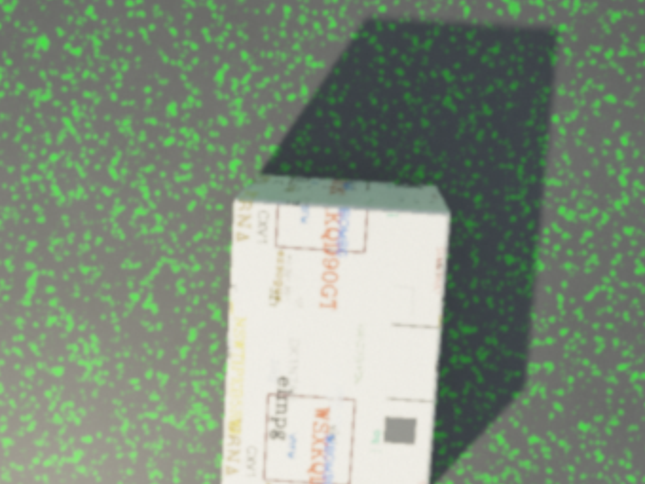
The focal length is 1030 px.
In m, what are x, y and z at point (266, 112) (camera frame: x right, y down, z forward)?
(-0.015, -0.034, 0.276)

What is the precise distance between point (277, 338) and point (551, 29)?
0.110 metres

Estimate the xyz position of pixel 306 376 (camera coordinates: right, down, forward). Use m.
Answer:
(-0.004, 0.031, 0.236)

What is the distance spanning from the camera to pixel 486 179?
27.6 centimetres

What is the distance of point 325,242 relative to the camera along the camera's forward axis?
23.0cm

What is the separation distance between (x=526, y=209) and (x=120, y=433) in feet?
0.424

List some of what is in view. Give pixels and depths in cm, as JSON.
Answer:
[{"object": "box", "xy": [331, 386], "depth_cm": 23.6}]

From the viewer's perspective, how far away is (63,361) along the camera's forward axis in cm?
29.0

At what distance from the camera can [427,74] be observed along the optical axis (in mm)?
272

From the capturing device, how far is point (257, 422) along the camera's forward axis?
0.781 feet

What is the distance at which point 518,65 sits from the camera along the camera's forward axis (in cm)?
27.1

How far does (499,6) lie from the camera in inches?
10.57

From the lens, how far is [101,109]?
27.8cm
